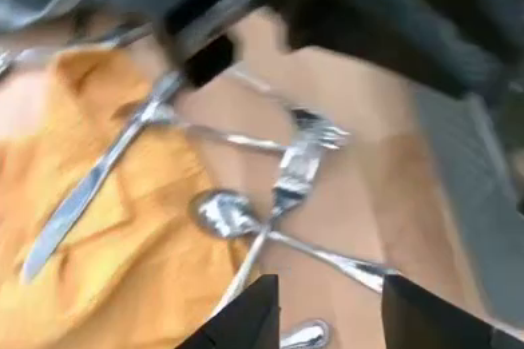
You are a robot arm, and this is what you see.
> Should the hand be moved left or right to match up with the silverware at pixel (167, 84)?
For the silverware at pixel (167, 84), it's left.
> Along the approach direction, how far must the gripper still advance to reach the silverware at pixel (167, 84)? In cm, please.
I'd say 30.4 cm.
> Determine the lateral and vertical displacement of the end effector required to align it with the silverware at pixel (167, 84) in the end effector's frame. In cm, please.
It's 11.9 cm to the left and 3.5 cm up in the gripper's frame.
